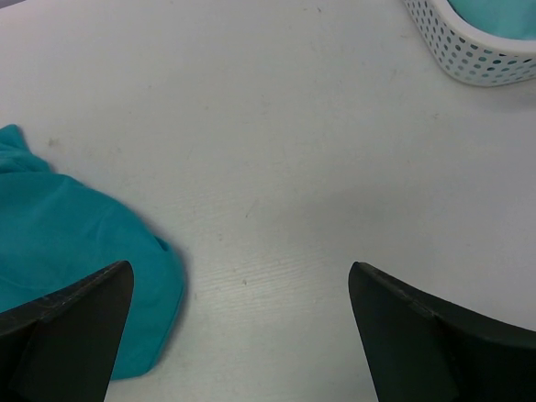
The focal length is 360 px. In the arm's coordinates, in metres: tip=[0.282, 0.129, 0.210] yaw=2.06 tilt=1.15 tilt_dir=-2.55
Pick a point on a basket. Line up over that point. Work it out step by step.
Basket: pixel (475, 57)
Going straight down, the gripper lands at: (288, 295)
Offset right in the image ~ 0.180 m
Offset up in the image ~ 0.202 m
Image right, in the arm's axes = (cos(yaw), sin(yaw)) = (cos(2.06), sin(2.06)) = (-0.470, 0.883)
Image up, in the arm's axes = (-sin(yaw), cos(yaw)) = (-0.883, -0.470)
Move = offset right * image right + offset up * image up = 0.180 * (-0.470, 0.883) + 0.202 * (-0.883, -0.470) = (-0.263, 0.064) m
Target = tip + move = (0.282, 0.129) + (-0.263, 0.064) = (0.019, 0.193) m
Length of the move = sqrt((-0.263)**2 + 0.064**2) = 0.271 m
Lined up already (within 0.02 m)? 0.271 >= 0.02, so no
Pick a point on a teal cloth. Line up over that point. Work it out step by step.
Teal cloth: pixel (31, 231)
Going straight down, the gripper lands at: (288, 295)
Offset right in the image ~ -0.250 m
Offset up in the image ~ 0.063 m
Image right, in the arm's axes = (cos(yaw), sin(yaw)) = (cos(2.06), sin(2.06)) = (-0.470, 0.883)
Image up, in the arm's axes = (-sin(yaw), cos(yaw)) = (-0.883, -0.470)
Move = offset right * image right + offset up * image up = -0.250 * (-0.470, 0.883) + 0.063 * (-0.883, -0.470) = (0.062, -0.250) m
Target = tip + move = (0.282, 0.129) + (0.062, -0.250) = (0.344, -0.121) m
Length of the move = sqrt(0.062**2 + (-0.250)**2) = 0.258 m
Lined up already (within 0.02 m)? 0.258 >= 0.02, so no
